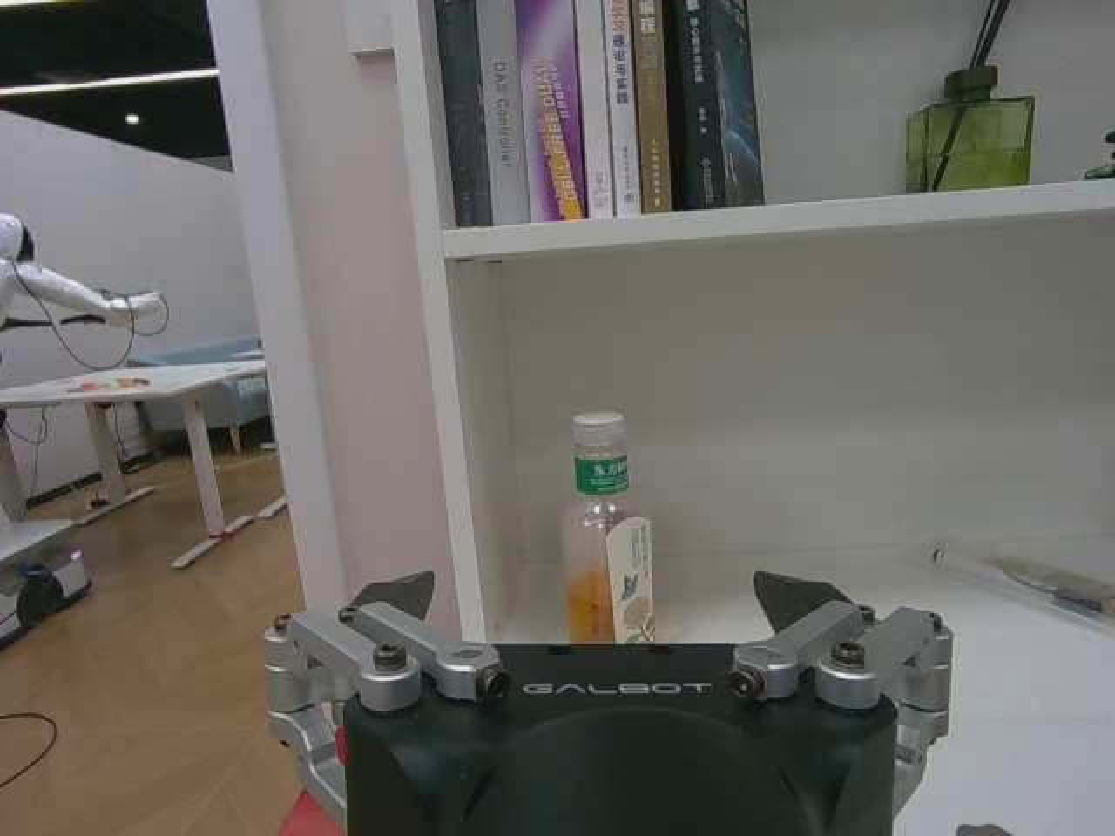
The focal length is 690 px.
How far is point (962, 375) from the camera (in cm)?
68.9
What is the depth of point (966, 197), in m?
0.436
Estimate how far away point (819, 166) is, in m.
0.653
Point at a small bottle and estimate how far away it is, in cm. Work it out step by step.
Pixel: (605, 540)
Edges: (564, 528), (649, 526)
Size in the image = sqrt((649 - 564)^2 + (528 - 526)^2) = 85 px
Actual size ≈ 6.6 cm
Distance = focal length * actual size / size in the image = 690 * 6.6 / 85 = 53.6 cm
